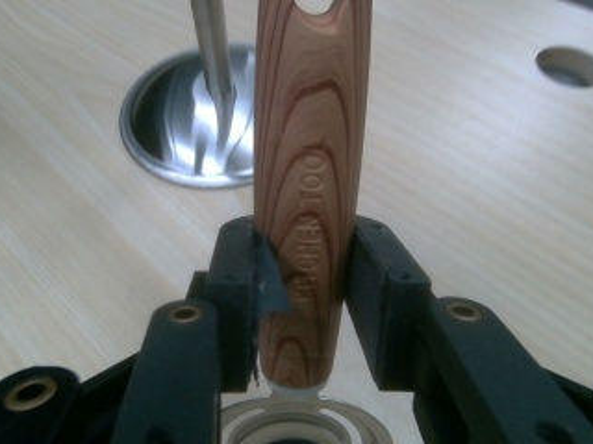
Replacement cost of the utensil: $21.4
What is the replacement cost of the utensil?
The replacement cost of the utensil is $21.4.
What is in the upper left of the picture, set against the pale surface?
A shiny round metal object with a rod
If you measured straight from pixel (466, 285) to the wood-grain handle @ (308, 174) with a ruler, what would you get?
~16.3 cm
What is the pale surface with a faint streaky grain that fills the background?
It is a light wood-look tabletop.
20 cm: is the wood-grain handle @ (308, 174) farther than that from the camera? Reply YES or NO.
NO
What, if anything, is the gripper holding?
The gripper is holding a brown wood-grain handle with raised lettering on it.
